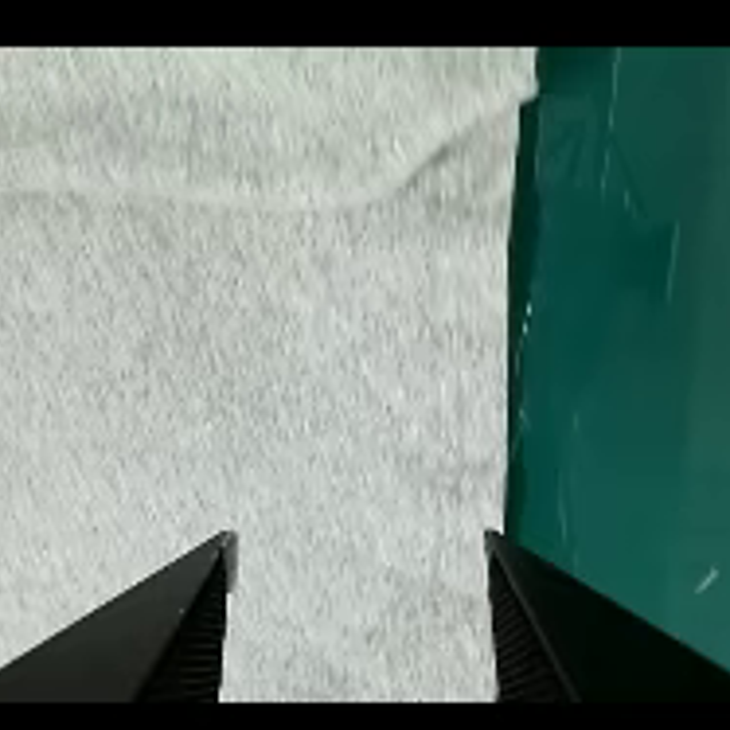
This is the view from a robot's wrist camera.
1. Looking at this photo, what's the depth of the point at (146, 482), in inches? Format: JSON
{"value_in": 11.7}
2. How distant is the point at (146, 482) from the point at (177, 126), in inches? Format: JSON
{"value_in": 4.6}
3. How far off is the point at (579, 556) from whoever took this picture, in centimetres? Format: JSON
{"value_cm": 28.5}
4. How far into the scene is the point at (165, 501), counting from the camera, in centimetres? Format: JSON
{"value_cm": 29.8}
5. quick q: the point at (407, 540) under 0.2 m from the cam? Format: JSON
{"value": false}
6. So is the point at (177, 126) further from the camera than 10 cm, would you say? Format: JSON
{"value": true}
